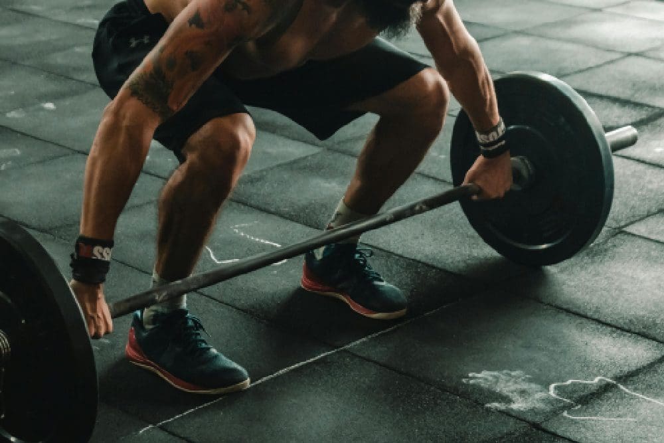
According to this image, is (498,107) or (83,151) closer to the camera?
(498,107)

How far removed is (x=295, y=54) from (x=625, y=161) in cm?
251

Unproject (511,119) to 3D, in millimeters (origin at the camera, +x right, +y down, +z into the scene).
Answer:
(499, -284, 4767)

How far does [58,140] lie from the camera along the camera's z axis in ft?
21.5

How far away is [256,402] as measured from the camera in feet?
12.6

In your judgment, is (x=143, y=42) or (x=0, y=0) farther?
(x=0, y=0)

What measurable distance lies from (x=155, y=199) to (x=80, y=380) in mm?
2614

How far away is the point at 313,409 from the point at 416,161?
0.93 metres

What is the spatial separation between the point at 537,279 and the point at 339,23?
3.76 feet

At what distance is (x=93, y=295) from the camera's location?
334cm

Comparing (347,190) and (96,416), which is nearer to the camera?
(96,416)

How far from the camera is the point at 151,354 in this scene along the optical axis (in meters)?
4.01

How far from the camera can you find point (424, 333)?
431cm

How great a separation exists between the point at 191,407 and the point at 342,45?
927 millimetres

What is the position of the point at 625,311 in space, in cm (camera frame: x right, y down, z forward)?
(76, 23, 443)

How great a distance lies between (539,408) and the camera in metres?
3.77

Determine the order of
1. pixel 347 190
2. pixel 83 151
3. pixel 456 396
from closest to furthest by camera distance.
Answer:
pixel 456 396, pixel 347 190, pixel 83 151

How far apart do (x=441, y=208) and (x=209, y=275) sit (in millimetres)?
1962

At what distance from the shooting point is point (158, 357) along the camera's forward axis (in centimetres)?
399

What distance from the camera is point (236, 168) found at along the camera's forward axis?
12.2 feet

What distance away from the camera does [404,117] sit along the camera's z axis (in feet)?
14.3

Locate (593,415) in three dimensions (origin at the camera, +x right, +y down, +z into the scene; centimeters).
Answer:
(57, 42, 371)

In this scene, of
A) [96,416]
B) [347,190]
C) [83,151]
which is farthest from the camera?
[83,151]
